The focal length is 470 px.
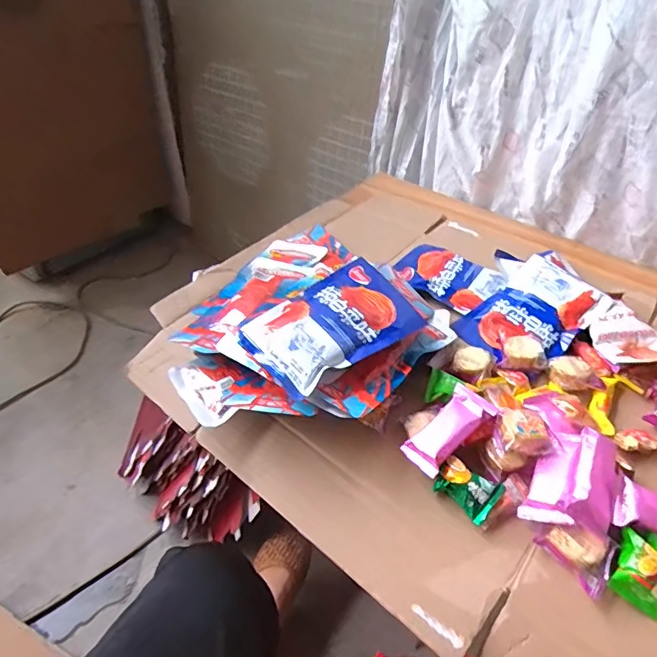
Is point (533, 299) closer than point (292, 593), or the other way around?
point (533, 299)

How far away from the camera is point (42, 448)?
104.7 cm

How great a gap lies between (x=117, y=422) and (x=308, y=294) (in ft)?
2.666

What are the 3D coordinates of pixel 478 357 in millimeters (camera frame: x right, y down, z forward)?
(169, 32, 531)

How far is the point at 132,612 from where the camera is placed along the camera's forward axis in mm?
371

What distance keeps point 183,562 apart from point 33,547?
0.677 meters

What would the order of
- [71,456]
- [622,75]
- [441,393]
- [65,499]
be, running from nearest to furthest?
1. [441,393]
2. [622,75]
3. [65,499]
4. [71,456]

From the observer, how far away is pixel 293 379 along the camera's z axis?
46.2cm

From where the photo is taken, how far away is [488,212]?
2.688 feet

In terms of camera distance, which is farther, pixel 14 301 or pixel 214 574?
pixel 14 301

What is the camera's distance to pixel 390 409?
501 millimetres

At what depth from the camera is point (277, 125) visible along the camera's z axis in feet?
4.629

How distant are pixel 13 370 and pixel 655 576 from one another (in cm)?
140.8

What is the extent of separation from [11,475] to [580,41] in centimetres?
123.7

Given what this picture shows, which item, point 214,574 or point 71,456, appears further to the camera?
point 71,456

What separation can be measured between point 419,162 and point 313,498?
0.671 m

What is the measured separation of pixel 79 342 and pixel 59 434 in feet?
1.104

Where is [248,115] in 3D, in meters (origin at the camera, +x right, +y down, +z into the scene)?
(-0.229, -0.613, 1.358)

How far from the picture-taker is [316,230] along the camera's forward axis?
2.408 ft

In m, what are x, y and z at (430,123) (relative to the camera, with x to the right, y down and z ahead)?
(0.183, -0.369, 0.849)

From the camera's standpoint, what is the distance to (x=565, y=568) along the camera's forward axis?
0.392 m

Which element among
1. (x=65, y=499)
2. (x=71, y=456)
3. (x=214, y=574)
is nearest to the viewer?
(x=214, y=574)

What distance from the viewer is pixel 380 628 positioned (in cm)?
76.5
